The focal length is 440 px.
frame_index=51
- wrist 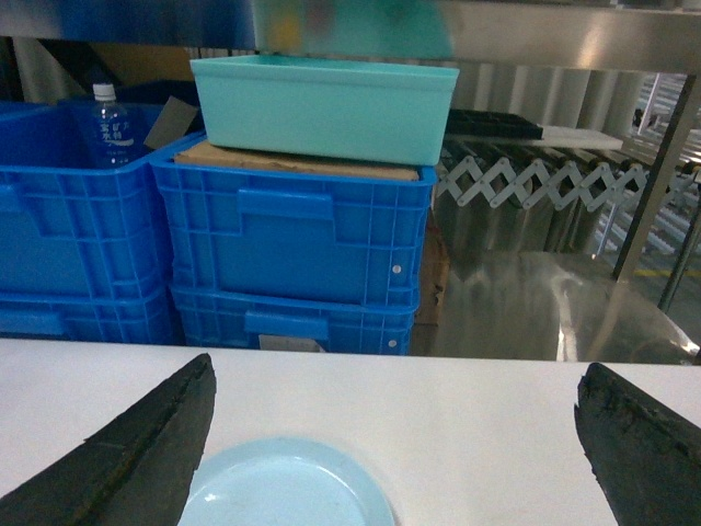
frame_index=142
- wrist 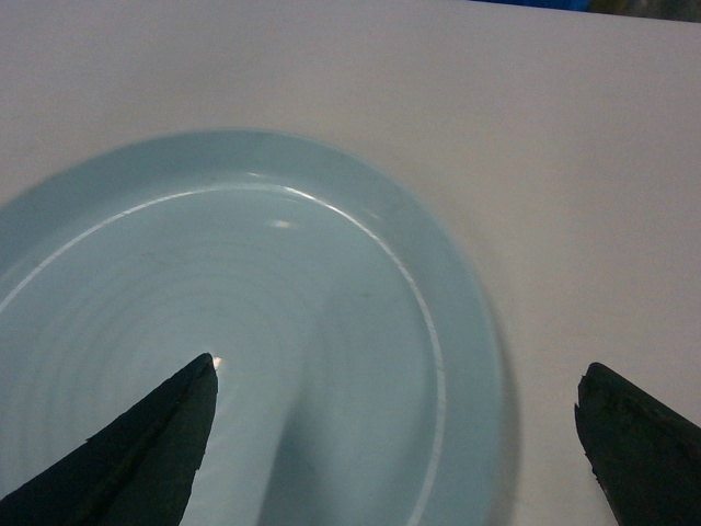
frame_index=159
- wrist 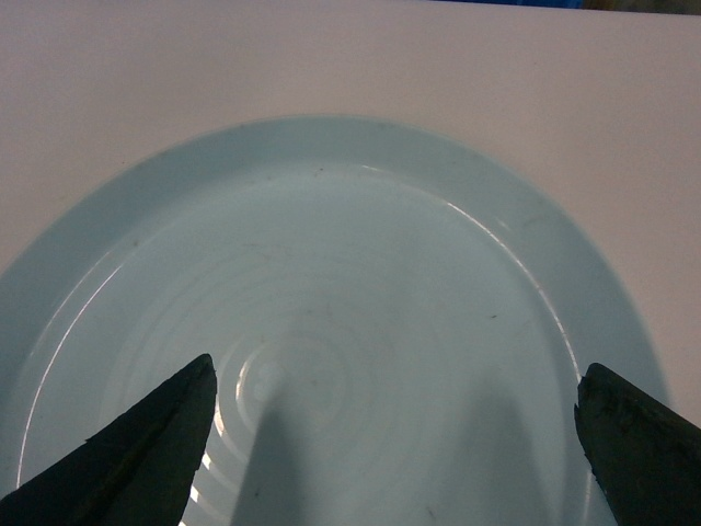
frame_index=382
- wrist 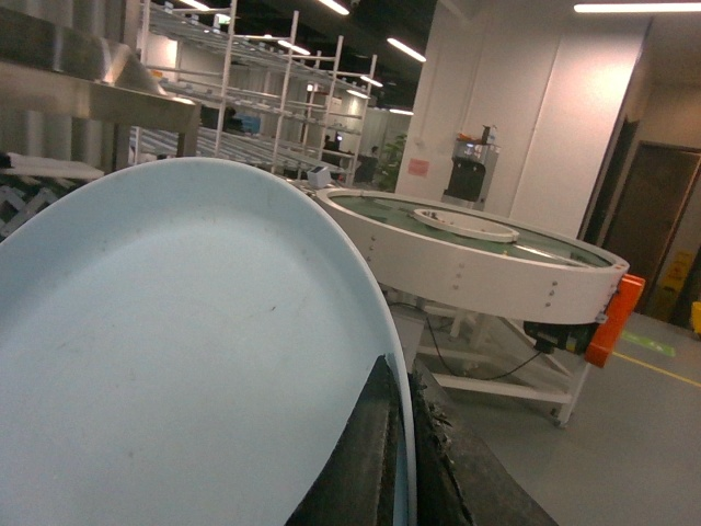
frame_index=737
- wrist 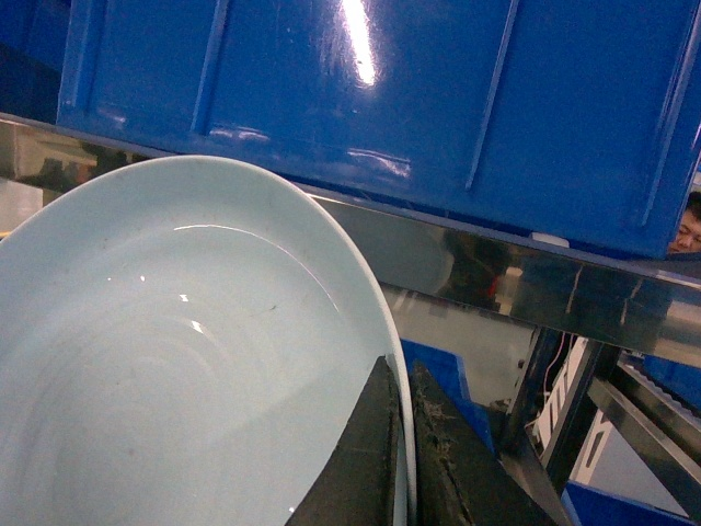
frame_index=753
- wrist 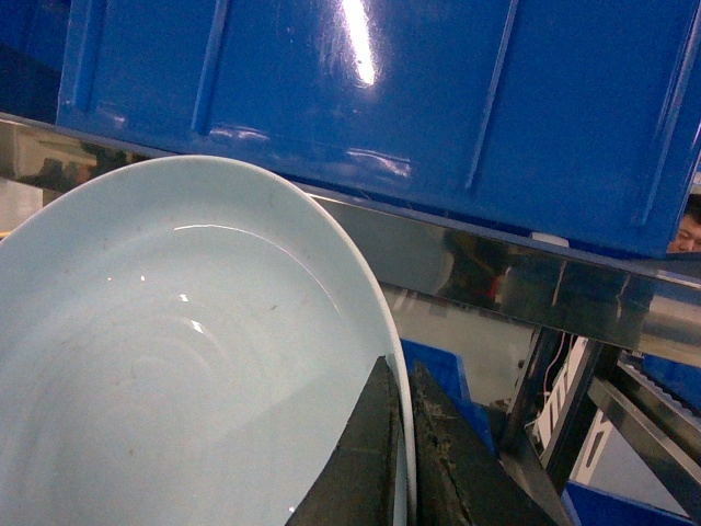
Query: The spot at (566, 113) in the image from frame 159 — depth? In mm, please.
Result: 177
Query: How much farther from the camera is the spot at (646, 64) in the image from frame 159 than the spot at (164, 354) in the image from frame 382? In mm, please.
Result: 58
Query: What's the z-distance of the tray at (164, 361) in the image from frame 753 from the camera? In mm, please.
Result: 131
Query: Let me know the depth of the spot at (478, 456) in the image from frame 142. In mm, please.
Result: 124
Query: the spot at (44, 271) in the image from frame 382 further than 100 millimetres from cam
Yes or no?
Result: yes
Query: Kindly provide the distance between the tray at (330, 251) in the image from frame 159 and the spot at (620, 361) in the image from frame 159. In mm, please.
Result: 92
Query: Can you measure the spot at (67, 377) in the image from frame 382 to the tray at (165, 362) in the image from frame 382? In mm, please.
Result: 35
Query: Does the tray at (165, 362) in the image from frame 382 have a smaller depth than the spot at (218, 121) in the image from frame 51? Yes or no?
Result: yes
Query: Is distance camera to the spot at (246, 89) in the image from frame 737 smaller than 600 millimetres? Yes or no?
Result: yes
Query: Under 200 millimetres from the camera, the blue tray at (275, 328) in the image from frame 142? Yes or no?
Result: yes
